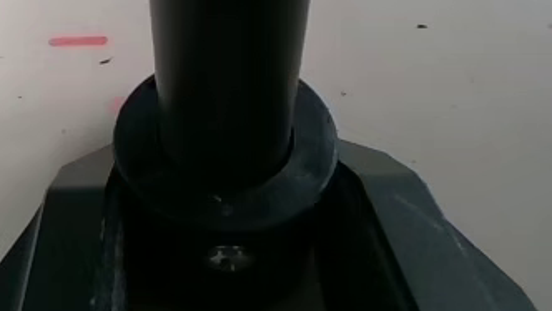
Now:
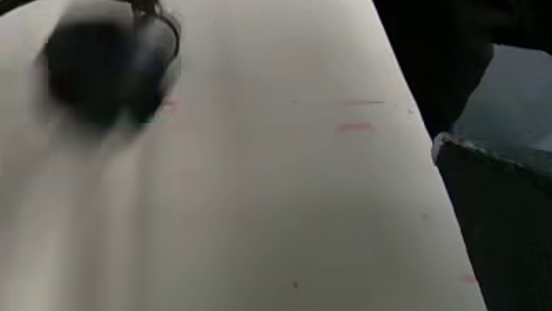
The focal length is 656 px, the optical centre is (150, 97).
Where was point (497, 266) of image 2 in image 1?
on the gripper
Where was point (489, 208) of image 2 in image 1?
on the gripper
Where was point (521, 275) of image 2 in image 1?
on the gripper
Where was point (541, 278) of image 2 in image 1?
on the gripper
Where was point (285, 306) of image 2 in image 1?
out of view
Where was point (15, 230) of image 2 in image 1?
out of view
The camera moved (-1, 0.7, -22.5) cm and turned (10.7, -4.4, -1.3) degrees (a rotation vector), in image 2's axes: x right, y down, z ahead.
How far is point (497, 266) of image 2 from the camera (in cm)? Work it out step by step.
In image 1: it moves with the camera, so can't triangulate
Estimated depth ≈ 8.5 cm
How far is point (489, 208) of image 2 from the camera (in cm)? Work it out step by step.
In image 1: it moves with the camera, so can't triangulate
Estimated depth ≈ 8.7 cm
